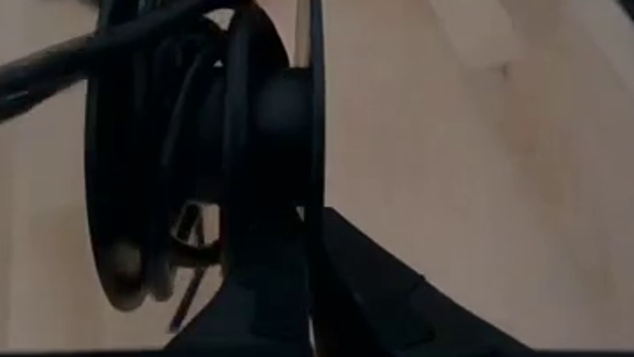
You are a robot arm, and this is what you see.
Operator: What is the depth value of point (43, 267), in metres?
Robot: It's 0.264 metres away.
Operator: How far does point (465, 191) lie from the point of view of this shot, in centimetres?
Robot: Approximately 30.0 centimetres.
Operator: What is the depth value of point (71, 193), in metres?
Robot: Point (71, 193) sits about 0.284 metres away.
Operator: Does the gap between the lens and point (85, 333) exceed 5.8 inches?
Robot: Yes
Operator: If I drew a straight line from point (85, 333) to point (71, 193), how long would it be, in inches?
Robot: About 2.9 inches.
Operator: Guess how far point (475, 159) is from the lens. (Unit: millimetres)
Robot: Point (475, 159) sits about 311 millimetres away.
